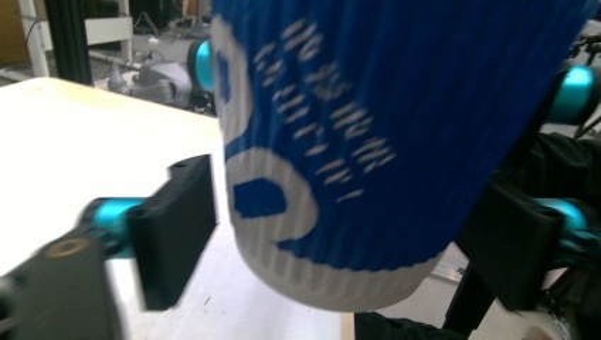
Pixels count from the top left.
Along the camera's viewing axis, point (54, 143) is 0.39 meters out.
The scene depth at point (115, 165) is 0.38 meters.
The distance from the camera to point (187, 102) comes out to 1.91 meters.
